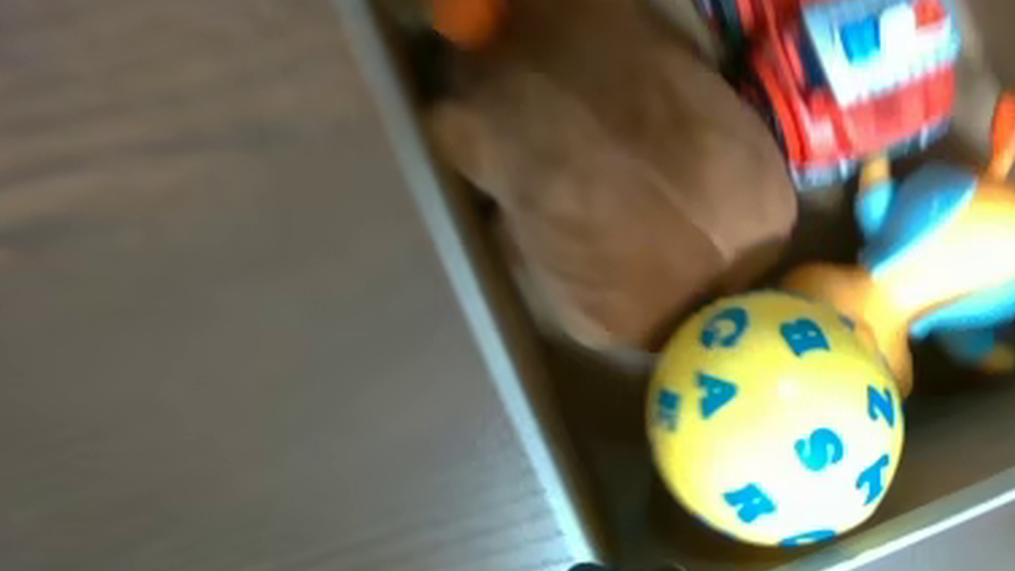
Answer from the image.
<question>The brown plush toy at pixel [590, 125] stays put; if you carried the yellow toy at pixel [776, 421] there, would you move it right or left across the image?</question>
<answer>Left.</answer>
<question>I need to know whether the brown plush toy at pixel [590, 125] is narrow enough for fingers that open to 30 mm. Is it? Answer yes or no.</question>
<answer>No.</answer>
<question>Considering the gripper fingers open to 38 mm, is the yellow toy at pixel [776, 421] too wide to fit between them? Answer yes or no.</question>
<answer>Yes.</answer>
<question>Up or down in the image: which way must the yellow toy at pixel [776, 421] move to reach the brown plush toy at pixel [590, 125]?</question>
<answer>Up.</answer>
